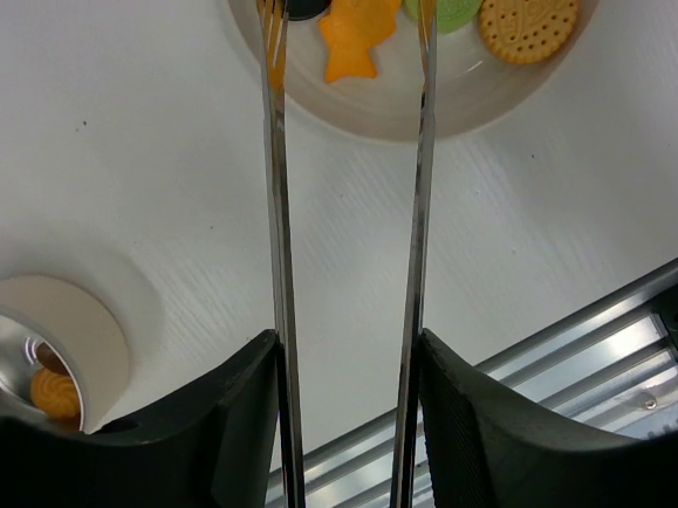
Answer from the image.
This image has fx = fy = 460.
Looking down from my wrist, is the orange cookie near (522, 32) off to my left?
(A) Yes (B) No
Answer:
B
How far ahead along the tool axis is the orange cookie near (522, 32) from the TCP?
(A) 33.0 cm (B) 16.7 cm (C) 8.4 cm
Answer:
B
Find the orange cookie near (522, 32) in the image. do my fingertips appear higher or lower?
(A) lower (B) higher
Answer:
A
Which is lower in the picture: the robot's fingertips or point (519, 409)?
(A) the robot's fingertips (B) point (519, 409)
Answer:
B
